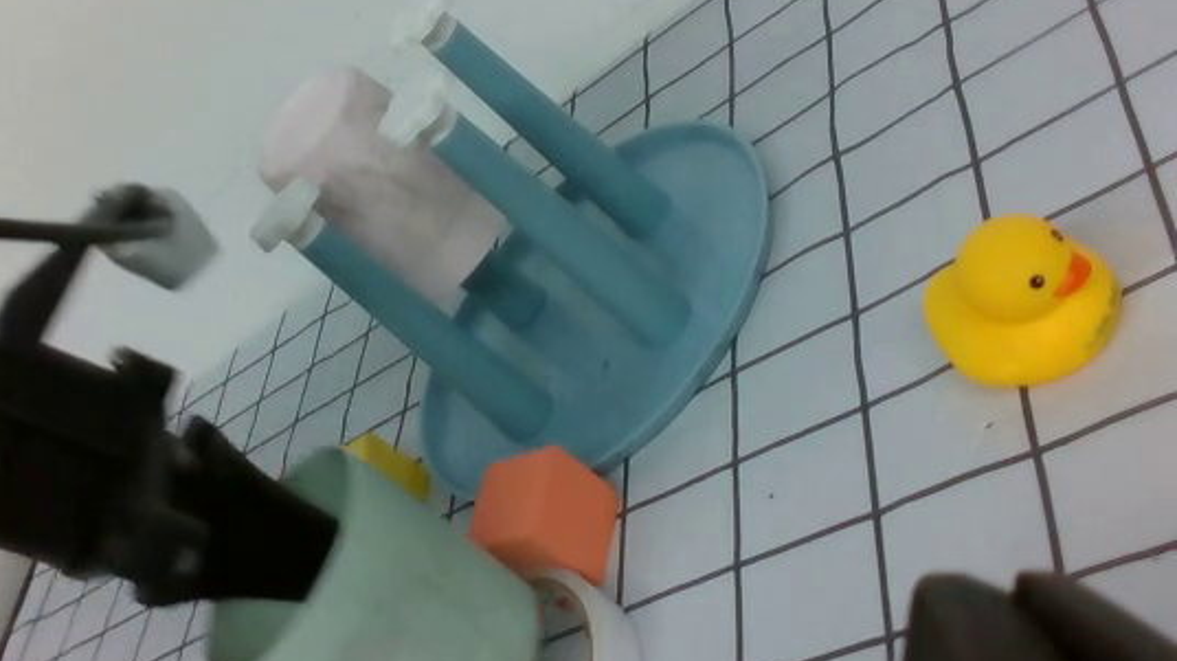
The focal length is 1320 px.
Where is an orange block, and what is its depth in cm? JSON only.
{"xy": [545, 508], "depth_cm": 40.5}
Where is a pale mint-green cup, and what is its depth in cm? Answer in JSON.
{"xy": [413, 637], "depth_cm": 35.0}
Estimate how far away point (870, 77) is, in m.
0.47
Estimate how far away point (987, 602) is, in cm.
10.5
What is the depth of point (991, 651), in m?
0.10
